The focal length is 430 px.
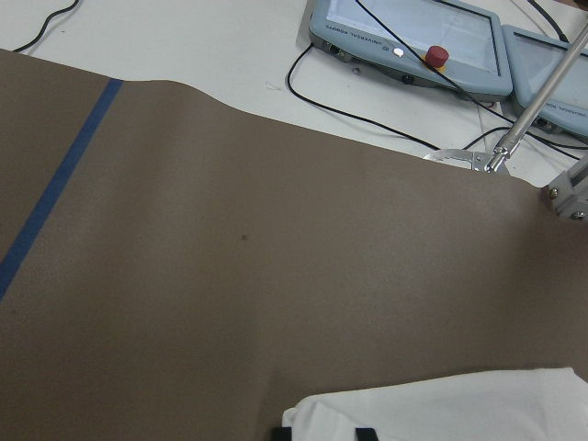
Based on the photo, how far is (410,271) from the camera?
29.2 cm

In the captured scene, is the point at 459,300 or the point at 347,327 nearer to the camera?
the point at 347,327

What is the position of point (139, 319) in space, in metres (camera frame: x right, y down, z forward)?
(-0.084, 0.052, 0.232)

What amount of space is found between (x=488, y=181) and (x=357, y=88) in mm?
263

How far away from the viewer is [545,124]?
0.597 m

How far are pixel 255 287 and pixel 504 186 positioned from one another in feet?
0.774

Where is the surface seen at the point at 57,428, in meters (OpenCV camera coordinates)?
(-0.109, 0.095, 0.196)

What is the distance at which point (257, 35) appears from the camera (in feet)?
1.902

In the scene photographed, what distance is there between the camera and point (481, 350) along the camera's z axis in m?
0.271

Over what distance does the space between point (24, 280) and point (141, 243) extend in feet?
0.207

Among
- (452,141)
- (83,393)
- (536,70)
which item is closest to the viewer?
(83,393)

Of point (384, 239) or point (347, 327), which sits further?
point (384, 239)

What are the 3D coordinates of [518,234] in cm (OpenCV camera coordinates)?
(17.6, 0.9, 33.5)

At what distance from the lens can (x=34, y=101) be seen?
29.8 centimetres

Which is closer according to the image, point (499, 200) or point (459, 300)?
point (459, 300)

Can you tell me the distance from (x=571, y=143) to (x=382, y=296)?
0.490m

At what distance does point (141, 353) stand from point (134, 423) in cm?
3.4

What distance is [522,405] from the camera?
256mm

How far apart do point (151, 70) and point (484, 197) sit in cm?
38.7

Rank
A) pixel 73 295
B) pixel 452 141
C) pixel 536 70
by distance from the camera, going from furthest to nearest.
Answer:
pixel 536 70, pixel 452 141, pixel 73 295

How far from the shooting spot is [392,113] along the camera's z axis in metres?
0.554

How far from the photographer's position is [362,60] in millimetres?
578

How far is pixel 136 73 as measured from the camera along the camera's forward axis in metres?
0.488
